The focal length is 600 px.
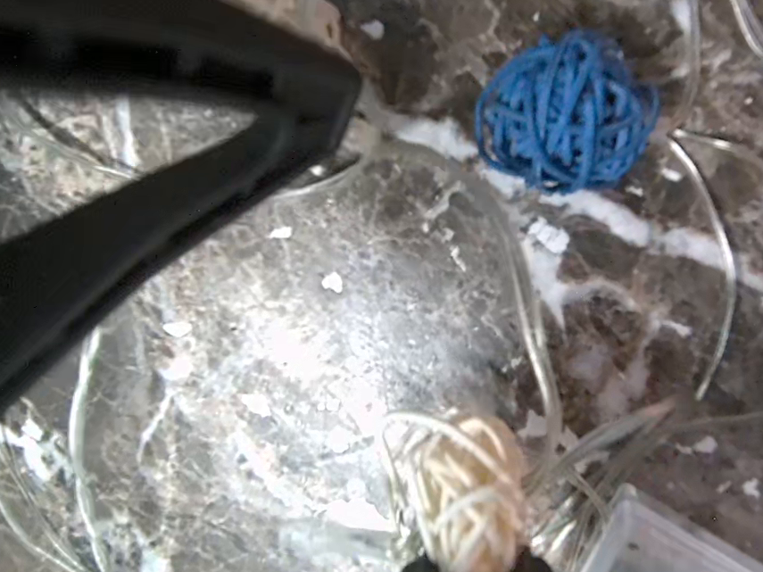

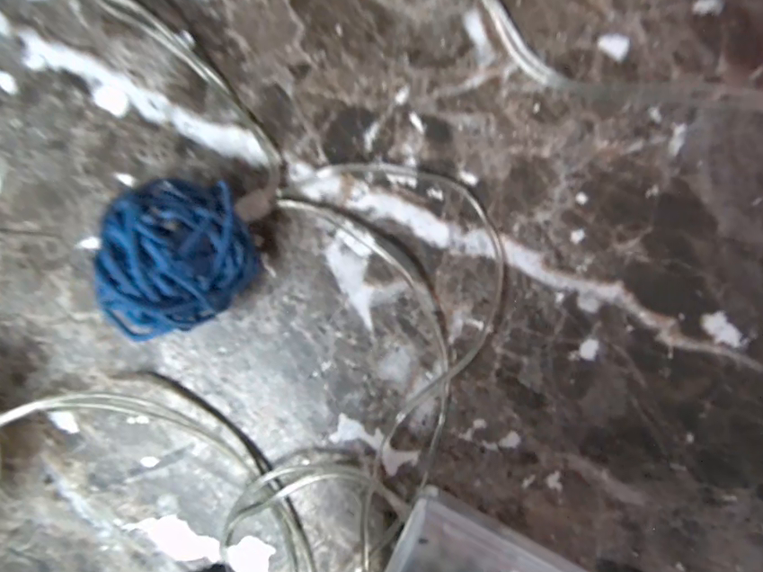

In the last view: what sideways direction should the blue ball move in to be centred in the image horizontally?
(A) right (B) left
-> (A) right
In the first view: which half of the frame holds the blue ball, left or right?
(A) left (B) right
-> (B) right
